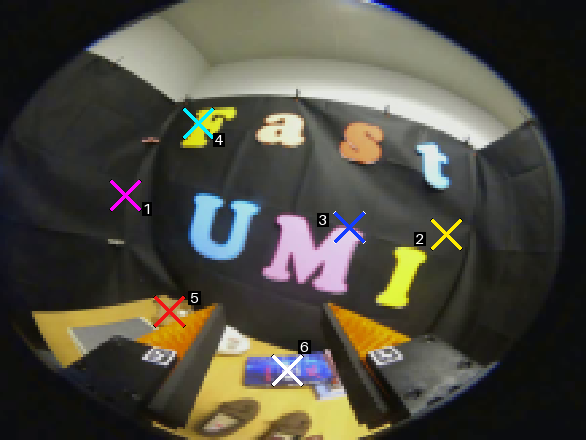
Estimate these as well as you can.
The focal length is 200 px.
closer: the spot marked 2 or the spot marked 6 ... the spot marked 6
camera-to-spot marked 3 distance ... 79.4 centimeters
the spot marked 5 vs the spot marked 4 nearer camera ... the spot marked 5
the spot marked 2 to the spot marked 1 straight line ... 173.7 centimeters
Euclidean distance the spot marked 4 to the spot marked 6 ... 145.5 centimeters
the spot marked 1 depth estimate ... 87.7 centimeters
